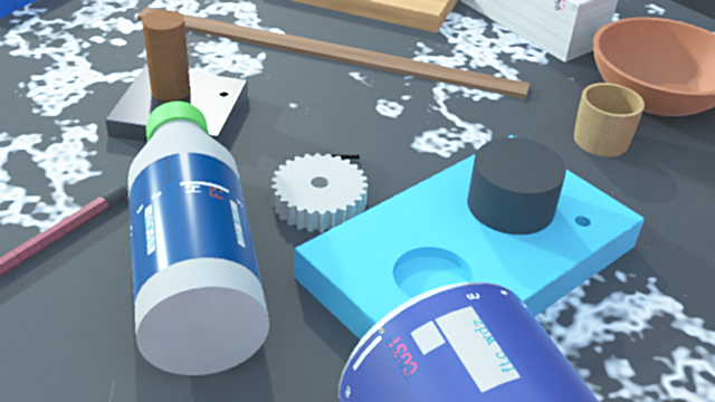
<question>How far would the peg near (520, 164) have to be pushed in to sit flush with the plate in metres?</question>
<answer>0.025</answer>
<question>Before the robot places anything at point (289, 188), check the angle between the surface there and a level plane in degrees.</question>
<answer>0</answer>
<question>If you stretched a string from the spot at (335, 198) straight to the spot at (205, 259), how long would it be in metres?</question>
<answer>0.103</answer>
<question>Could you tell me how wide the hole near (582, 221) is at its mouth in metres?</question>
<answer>0.008</answer>
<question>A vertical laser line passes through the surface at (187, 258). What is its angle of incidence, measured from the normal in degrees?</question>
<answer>7</answer>
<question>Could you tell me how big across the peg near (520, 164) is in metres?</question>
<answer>0.042</answer>
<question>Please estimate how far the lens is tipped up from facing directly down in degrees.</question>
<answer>50</answer>
